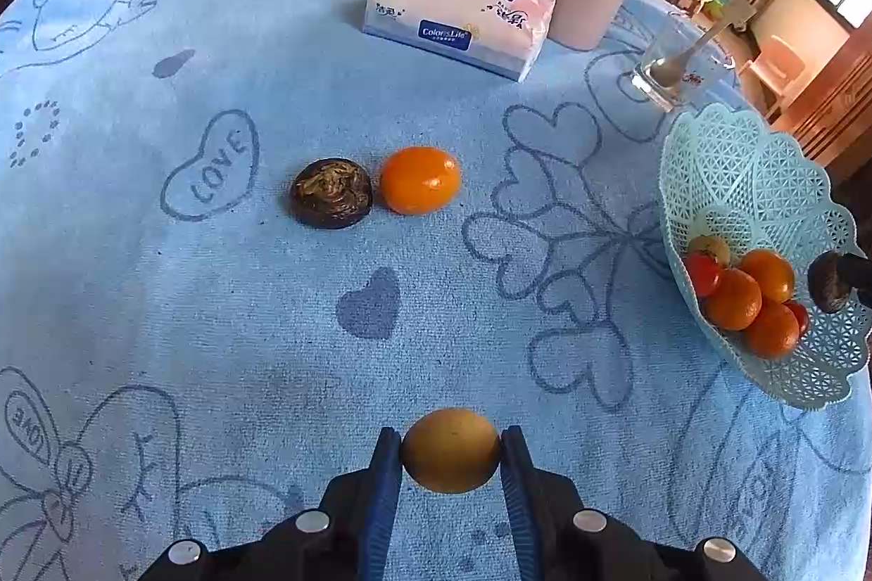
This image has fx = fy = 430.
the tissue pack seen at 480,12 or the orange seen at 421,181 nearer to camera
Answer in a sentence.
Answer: Of the orange seen at 421,181 and the tissue pack seen at 480,12, the one nearer the lens is the orange.
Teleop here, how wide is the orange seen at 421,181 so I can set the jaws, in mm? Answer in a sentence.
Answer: The real width of the orange seen at 421,181 is roughly 40mm.
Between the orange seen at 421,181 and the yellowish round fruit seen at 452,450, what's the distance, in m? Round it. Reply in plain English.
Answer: Straight-line distance, the orange seen at 421,181 to the yellowish round fruit seen at 452,450: 0.14m.
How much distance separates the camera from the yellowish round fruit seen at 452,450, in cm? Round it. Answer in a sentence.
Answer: The camera sees the yellowish round fruit seen at 452,450 at a depth of 11cm.
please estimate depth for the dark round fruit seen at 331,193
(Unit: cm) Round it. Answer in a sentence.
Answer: The dark round fruit seen at 331,193 sits 20cm from the camera.
